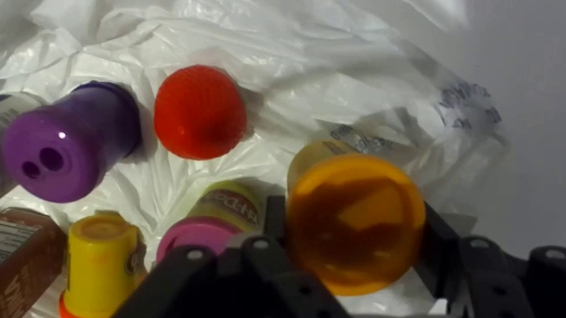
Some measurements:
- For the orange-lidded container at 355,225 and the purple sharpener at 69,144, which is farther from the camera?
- The purple sharpener is further.
